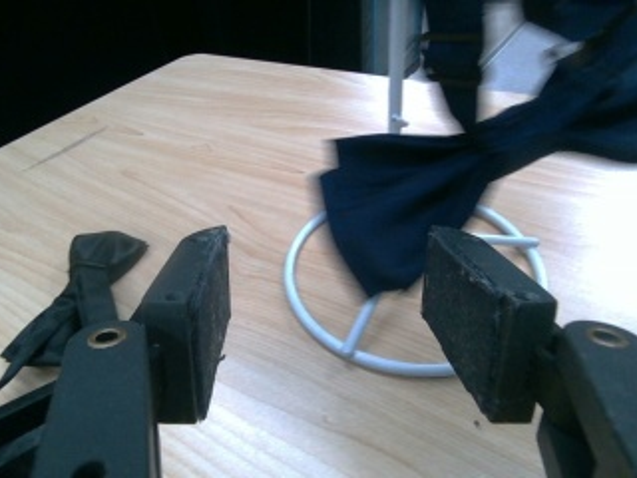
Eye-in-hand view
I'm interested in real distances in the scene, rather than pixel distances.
Measure point 424,393 to point 265,176, straight line.
195 millimetres
depth of point 265,176
322 millimetres
depth from camera for point 393,114
182 millimetres
Tell me how far it is between point 393,114 and point 96,218.
228 millimetres
Which one is more distant from the lens: point 602,269 or point 600,427?
point 602,269
